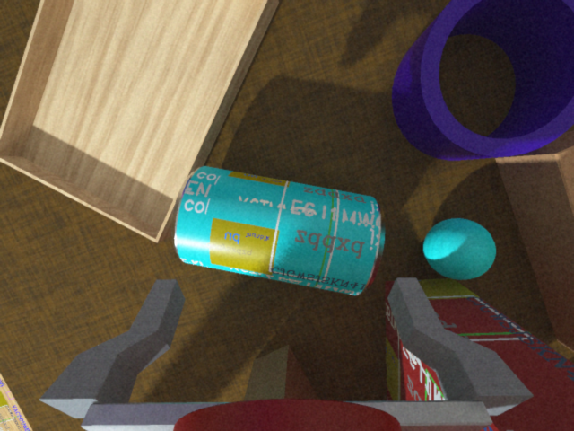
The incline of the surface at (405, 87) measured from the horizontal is 90°.
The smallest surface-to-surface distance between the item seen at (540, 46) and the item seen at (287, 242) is 50 mm.
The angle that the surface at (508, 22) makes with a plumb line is 0°.
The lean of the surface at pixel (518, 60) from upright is 0°.
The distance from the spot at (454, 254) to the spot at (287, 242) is 110 mm.
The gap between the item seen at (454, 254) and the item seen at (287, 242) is 43 mm.
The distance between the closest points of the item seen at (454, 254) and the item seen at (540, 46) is 41 mm.
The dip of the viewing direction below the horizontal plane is 80°.
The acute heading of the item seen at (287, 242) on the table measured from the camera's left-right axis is 10°.
